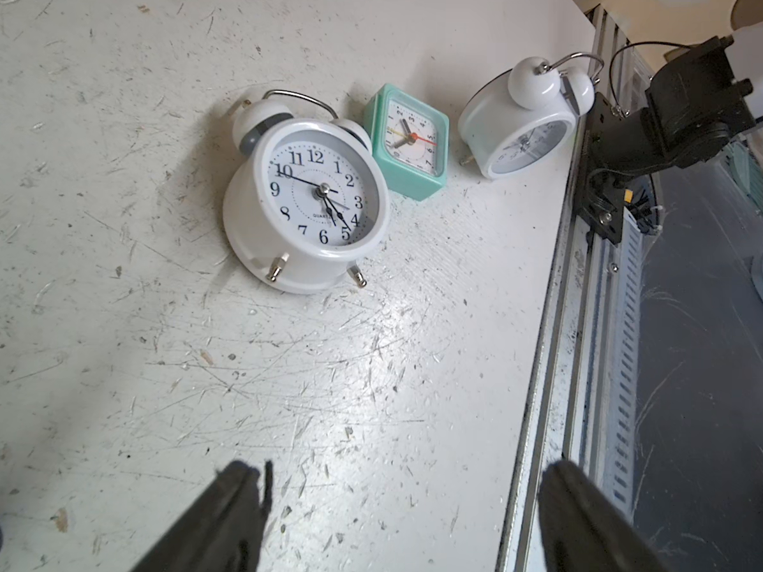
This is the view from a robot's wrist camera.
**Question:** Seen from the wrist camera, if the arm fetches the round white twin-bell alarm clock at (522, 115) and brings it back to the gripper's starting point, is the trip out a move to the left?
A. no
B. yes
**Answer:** A.

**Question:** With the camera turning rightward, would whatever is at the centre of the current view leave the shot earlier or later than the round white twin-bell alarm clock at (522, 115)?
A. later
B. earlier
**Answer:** B.

